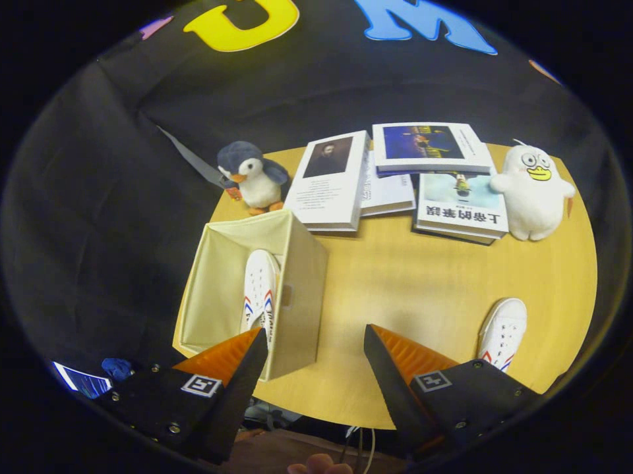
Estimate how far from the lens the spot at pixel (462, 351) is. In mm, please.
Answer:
Approx. 257 millimetres
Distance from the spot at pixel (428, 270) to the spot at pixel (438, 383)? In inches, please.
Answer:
Approx. 12.9 inches
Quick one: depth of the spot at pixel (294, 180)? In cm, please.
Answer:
Approx. 49.3 centimetres
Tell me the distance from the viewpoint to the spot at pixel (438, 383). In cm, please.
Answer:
Approx. 5.8 centimetres
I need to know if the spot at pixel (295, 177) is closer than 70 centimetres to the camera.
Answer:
Yes
